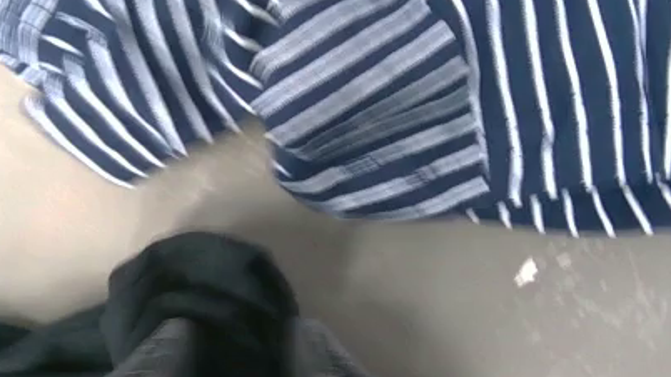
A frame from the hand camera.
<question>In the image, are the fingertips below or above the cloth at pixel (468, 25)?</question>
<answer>In the image, the fingertips are below the cloth at pixel (468, 25).</answer>
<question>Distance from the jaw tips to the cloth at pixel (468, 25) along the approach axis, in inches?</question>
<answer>That'd be 1.1 in.</answer>
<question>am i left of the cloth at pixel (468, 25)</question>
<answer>yes</answer>
